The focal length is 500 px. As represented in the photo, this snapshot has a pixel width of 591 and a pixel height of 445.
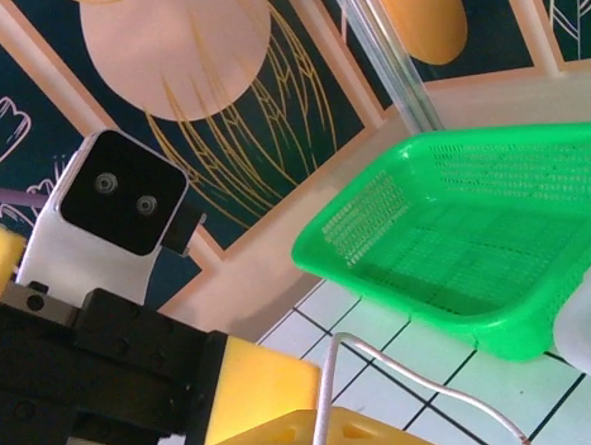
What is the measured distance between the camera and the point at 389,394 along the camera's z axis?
49.8 cm

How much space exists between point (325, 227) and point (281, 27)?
306 mm

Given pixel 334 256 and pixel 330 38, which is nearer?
pixel 334 256

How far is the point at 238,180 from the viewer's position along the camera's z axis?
0.756 m

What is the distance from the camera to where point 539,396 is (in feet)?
1.319

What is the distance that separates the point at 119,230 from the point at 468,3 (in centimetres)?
59.4

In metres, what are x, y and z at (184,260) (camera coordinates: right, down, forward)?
(-0.164, 0.057, 0.739)

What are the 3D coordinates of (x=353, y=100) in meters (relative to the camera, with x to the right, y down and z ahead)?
(0.094, -0.194, 0.815)

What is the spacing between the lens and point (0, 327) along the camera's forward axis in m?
0.166

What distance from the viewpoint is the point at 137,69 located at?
675 mm

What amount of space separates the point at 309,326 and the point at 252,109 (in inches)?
12.85

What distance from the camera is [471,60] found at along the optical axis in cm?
70.3

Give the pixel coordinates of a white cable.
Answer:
(408, 369)

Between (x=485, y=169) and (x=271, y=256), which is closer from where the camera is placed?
(x=485, y=169)

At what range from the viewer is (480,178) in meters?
0.640

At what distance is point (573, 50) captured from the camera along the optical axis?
0.567 meters

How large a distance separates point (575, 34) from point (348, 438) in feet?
2.008
